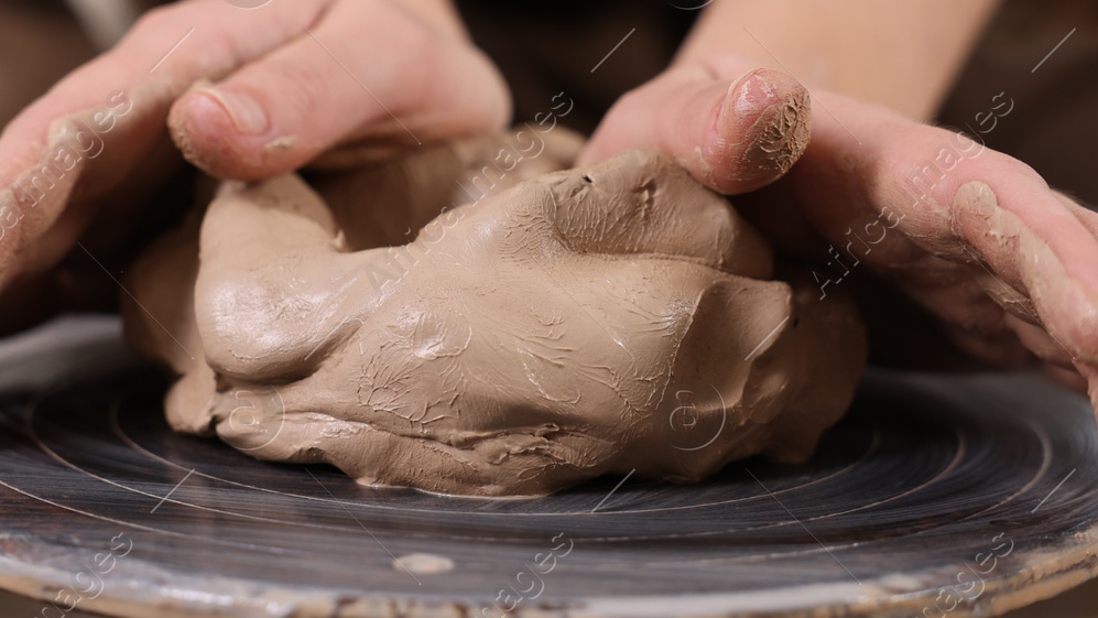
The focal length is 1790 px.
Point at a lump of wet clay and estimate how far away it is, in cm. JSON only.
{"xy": [493, 320], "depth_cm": 41.3}
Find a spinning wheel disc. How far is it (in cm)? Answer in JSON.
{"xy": [485, 566], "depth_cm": 36.8}
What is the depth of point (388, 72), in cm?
49.0
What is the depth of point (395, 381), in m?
0.41
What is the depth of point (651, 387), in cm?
40.9
